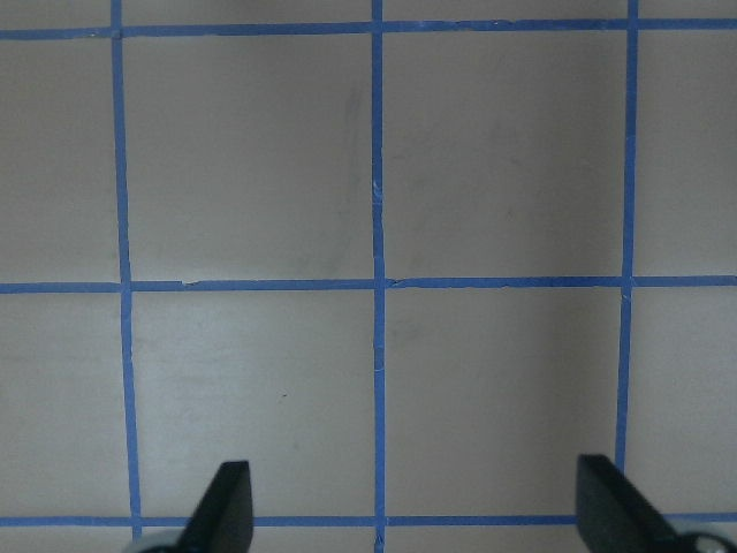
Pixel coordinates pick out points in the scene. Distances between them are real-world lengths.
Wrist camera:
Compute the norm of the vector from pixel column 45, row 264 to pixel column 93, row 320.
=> 0.071 m
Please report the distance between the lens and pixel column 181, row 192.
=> 0.504 m
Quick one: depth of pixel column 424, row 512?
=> 0.529 m
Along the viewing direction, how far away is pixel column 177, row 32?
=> 0.491 m
